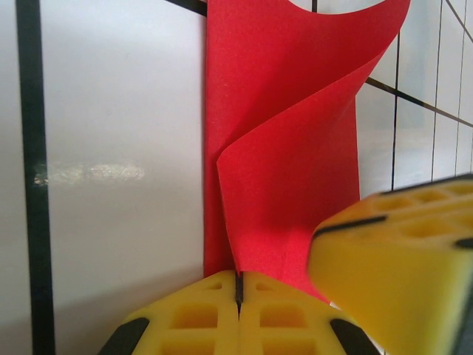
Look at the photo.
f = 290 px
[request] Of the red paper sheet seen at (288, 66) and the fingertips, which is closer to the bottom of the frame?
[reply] The fingertips are nearer the bottom of the frame than the red paper sheet seen at (288, 66).
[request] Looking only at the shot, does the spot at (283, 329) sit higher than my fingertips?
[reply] No.
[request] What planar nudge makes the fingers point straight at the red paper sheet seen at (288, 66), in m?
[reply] Just 0.018 metres right and 0.062 metres up.
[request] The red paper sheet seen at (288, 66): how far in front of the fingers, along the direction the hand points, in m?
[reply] Around 0.047 metres forward.
